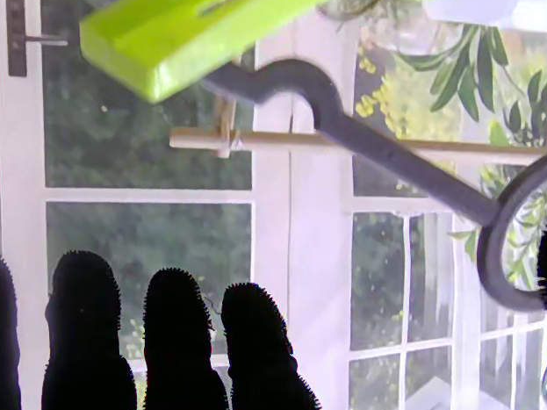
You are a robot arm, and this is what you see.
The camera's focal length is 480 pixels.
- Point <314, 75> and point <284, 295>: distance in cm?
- Roughly 41.6 cm
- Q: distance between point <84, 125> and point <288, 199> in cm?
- Roughly 23.1 cm
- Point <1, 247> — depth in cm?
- Roughly 44.4 cm
